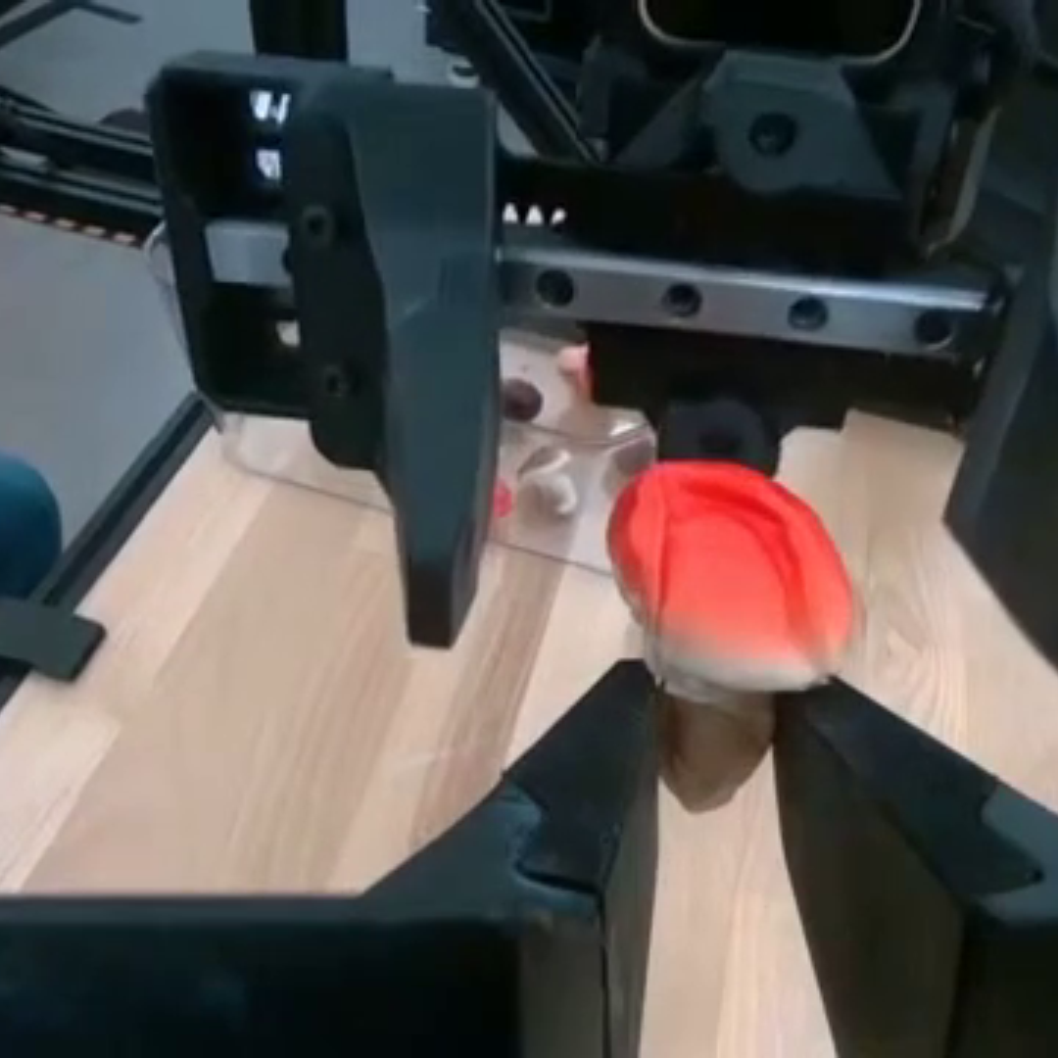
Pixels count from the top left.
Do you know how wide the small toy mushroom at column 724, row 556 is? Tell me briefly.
2.0 centimeters, roughly.
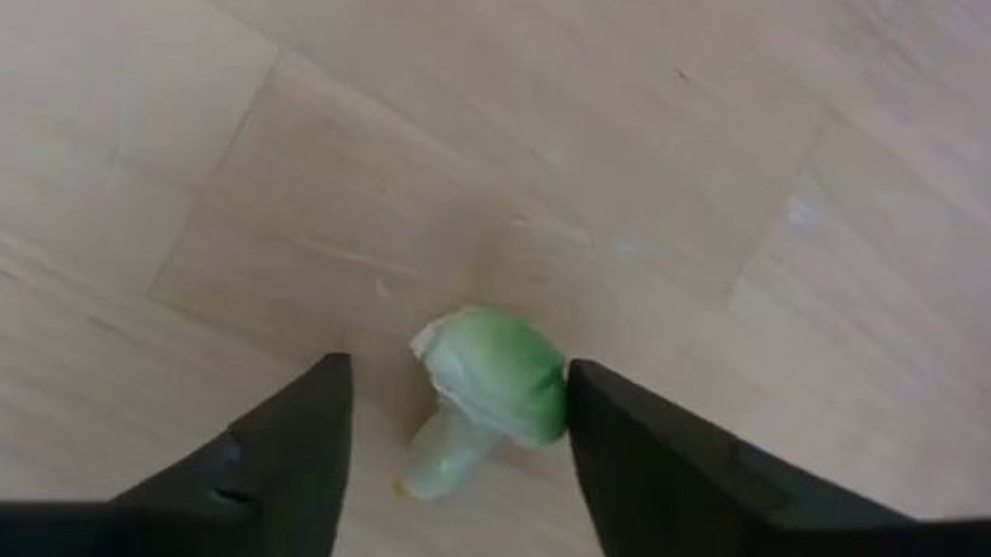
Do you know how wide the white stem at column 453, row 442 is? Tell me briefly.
1.1 centimeters, roughly.
